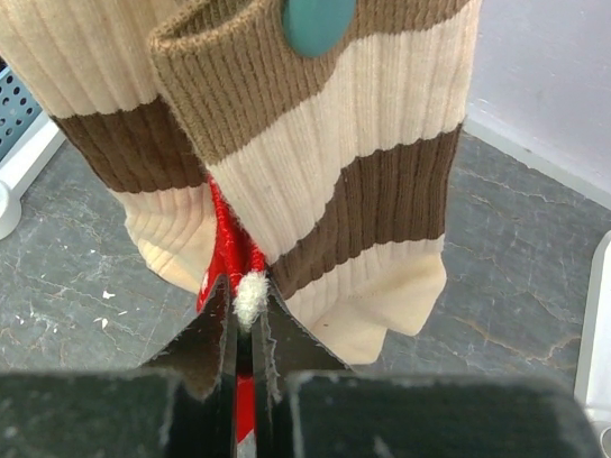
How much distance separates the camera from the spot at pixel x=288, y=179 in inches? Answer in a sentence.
Looking through the camera, the spot at pixel x=288, y=179 is about 4.2 inches away.
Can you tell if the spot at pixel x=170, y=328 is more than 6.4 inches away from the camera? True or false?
true
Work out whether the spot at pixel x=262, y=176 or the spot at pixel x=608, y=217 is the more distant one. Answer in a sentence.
Given the spot at pixel x=262, y=176 and the spot at pixel x=608, y=217, the farther one from the lens is the spot at pixel x=608, y=217.
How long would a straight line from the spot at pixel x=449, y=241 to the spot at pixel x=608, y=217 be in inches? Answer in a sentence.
distance from the spot at pixel x=449, y=241 to the spot at pixel x=608, y=217 is roughly 6.1 inches
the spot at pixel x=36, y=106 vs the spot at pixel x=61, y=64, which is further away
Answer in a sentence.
Of the spot at pixel x=36, y=106 and the spot at pixel x=61, y=64, the camera is farther from the spot at pixel x=36, y=106.
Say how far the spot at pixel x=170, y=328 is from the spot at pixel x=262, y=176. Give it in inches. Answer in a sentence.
The actual distance between the spot at pixel x=170, y=328 and the spot at pixel x=262, y=176 is close to 13.1 inches.
